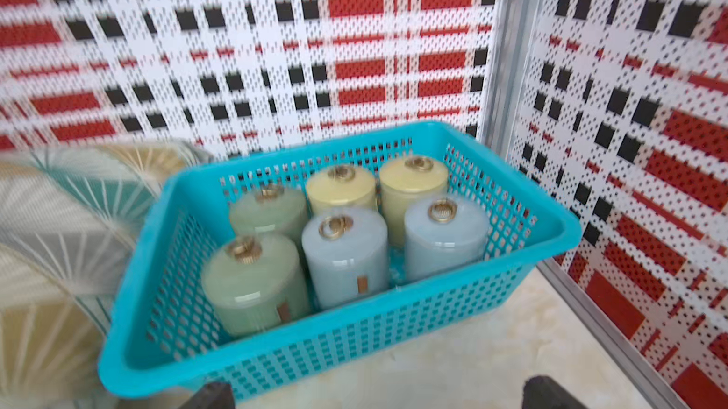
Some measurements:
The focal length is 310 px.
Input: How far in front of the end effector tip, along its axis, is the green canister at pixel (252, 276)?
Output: 0.149 m.
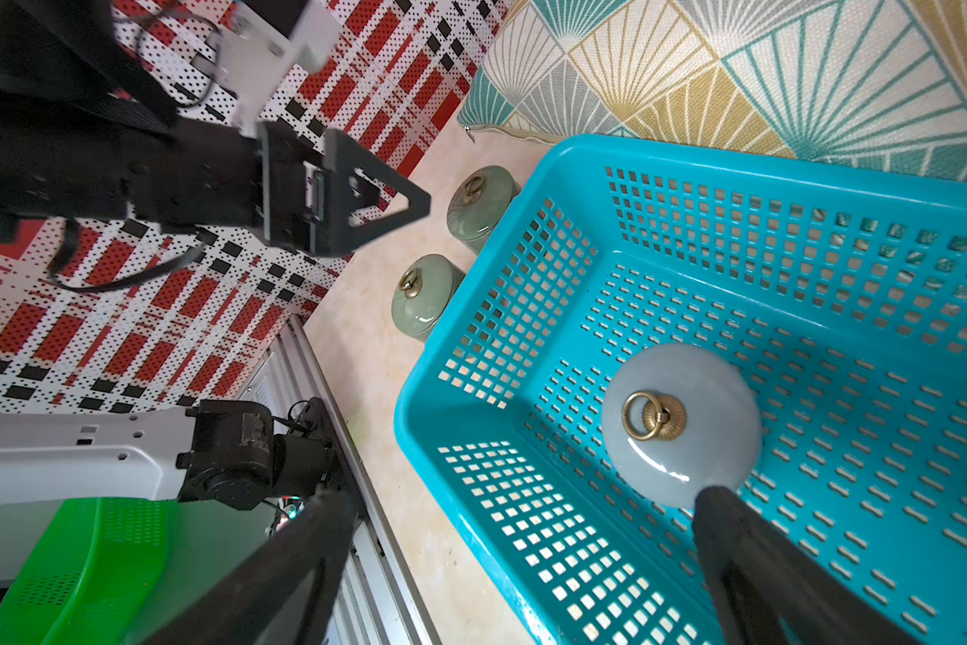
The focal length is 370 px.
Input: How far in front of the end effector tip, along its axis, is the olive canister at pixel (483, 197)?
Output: 0.300 m.
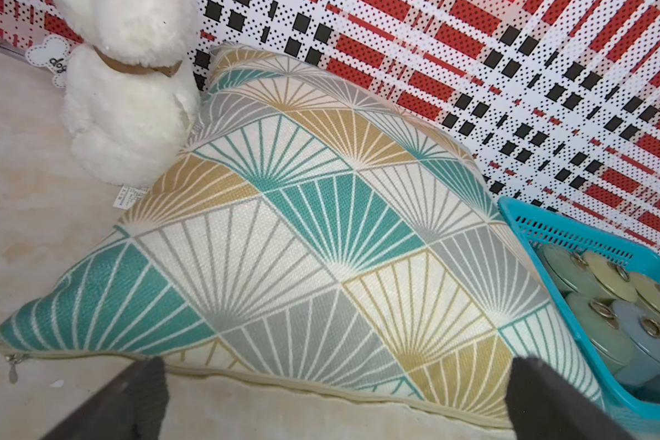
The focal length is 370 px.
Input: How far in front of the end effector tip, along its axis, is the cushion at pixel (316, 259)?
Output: 0.126 m.
